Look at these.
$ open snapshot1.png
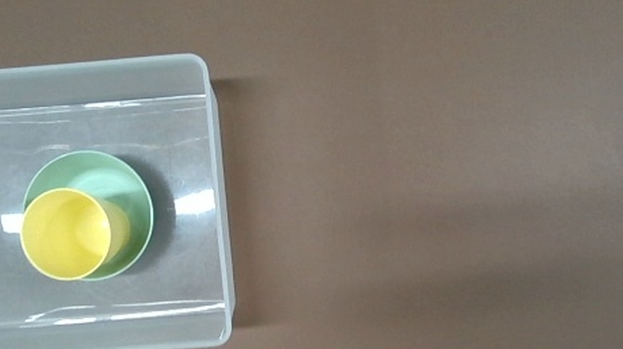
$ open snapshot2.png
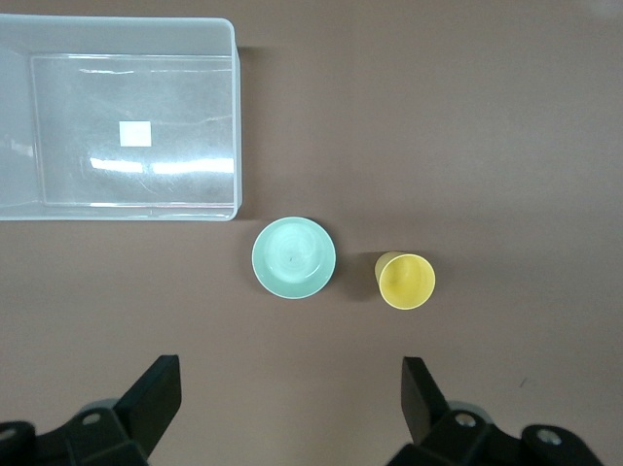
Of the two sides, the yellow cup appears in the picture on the right.
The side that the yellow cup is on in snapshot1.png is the left.
